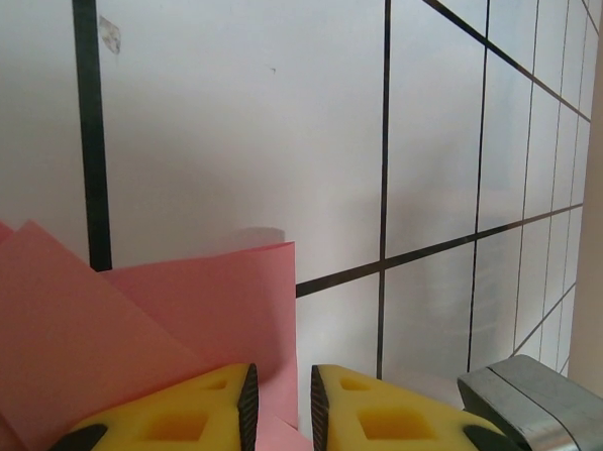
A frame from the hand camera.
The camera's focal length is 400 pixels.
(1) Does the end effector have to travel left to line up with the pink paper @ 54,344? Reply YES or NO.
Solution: YES
